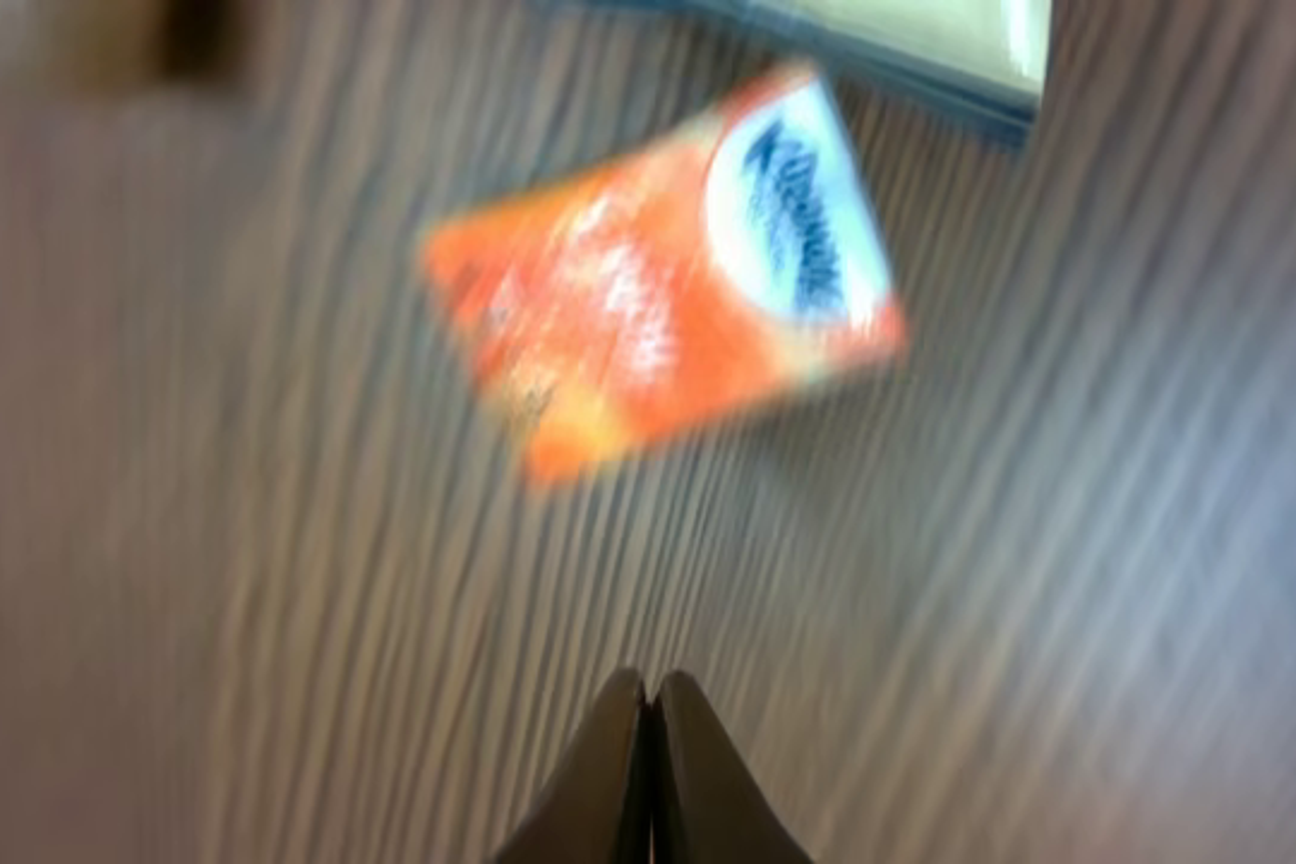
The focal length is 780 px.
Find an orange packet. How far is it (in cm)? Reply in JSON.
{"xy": [663, 291], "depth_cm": 15.6}
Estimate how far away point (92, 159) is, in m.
0.165
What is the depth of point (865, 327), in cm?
15.5
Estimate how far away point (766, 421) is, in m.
0.164
